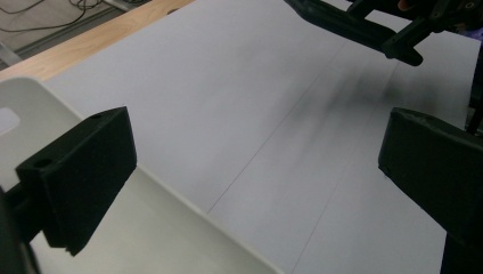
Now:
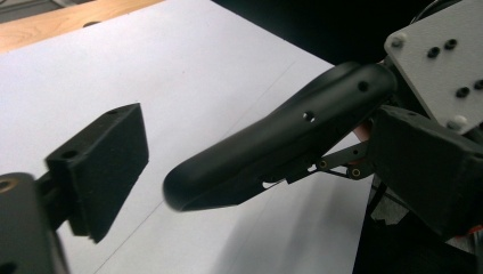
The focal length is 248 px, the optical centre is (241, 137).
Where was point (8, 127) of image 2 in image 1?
[136, 93]
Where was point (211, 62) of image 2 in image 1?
[282, 29]
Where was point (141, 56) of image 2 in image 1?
[221, 31]
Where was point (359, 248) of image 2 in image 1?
hidden
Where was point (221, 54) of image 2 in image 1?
[290, 21]
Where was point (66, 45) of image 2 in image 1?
[160, 28]
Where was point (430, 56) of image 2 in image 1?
out of view
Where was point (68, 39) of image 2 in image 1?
[161, 24]
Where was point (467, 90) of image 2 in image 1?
out of view
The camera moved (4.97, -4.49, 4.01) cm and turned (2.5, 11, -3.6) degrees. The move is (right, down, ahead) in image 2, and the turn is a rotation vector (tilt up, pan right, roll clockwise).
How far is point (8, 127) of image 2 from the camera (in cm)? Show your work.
In image 1: (136, 93)
Lens distortion: small
Corrected for the turn = (136, 93) rotated by (-2.5, -11, 3.6) degrees = (78, 91)
Shift in x = 78 - 8 = 70 px
Pixels from centre = 78 - 241 = -163 px
Depth = (focal length * move right - pixels from centre * move ahead) / shift = (248 * 4.97 - (-163) * 4.01) / 70 = (1232.56 - (-653.63)) / 70 = 1886.19 / 70 = 26.9 cm
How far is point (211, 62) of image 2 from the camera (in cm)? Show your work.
In image 1: (282, 29)
Lens distortion: small
Corrected for the turn = (282, 29) rotated by (-2.5, -11, 3.6) degrees = (240, 44)
Shift in x = 240 - 211 = 29 px
Pixels from centre = 240 - 241 = -1 px
Depth = (focal length * move right - pixels from centre * move ahead) / shift = (248 * 4.97 - (-1) * 4.01) / 29 = (1232.56 - (-4.01)) / 29 = 1236.57 / 29 = 42.6 cm
